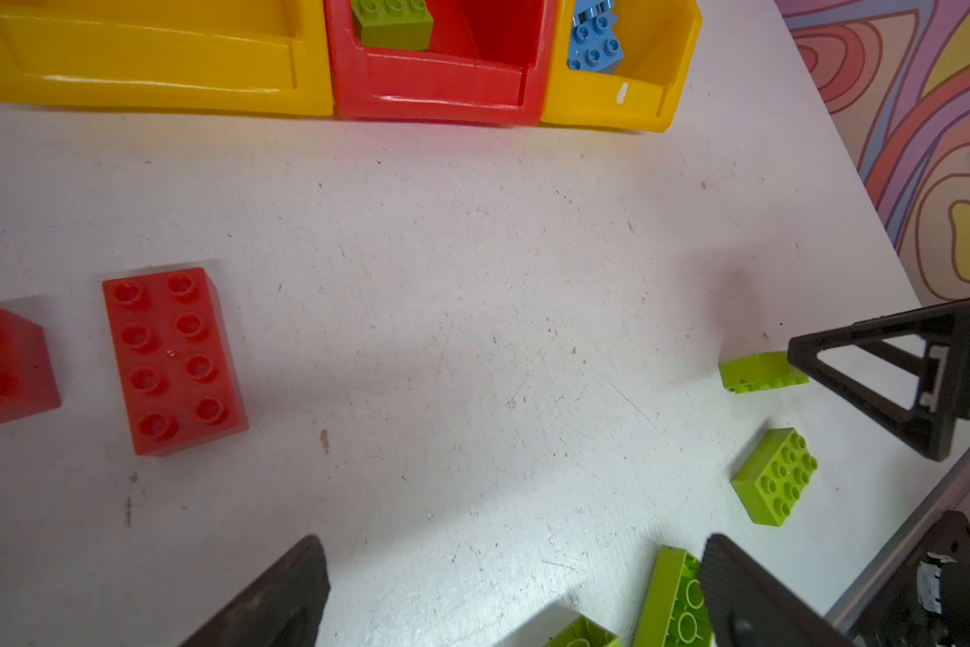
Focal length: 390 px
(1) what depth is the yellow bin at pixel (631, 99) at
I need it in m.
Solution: 0.274 m
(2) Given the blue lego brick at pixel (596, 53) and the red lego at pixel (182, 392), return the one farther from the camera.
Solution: The blue lego brick
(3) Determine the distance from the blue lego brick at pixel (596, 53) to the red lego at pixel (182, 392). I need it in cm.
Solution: 30.1 cm
